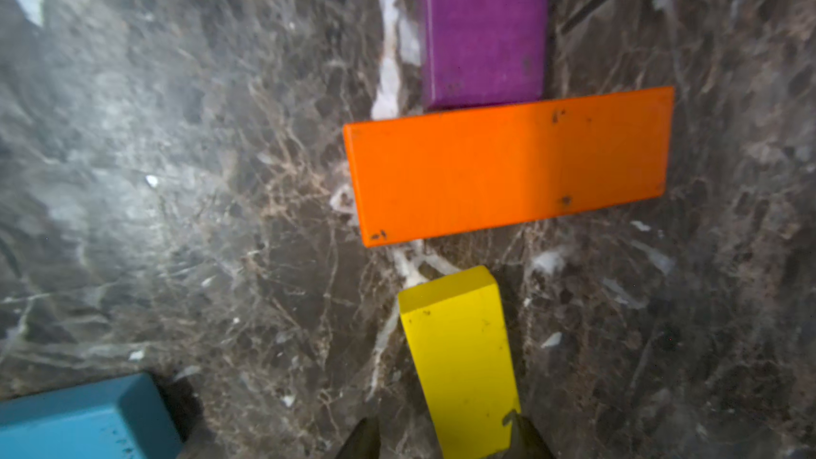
(1) To grasp the yellow block at pixel (454, 325), what opening width is needed? Answer in a sentence.
Solution: To fit around the yellow block at pixel (454, 325), the fingers should spread 29 millimetres.
(2) In the real world, how long is the orange block at pixel (454, 172)? Answer in a sentence.
Solution: The overall length of the orange block at pixel (454, 172) works out to 88 millimetres.
(3) Along whichever side is longest, how long is the yellow block at pixel (454, 325)? Answer in a sentence.
Solution: Measured end to end, the yellow block at pixel (454, 325) is approximately 61 millimetres.
(4) Give the depth of the yellow block at pixel (454, 325) relative to the camera. Answer in a sentence.
Solution: The photo places the yellow block at pixel (454, 325) at a depth of 95 millimetres.
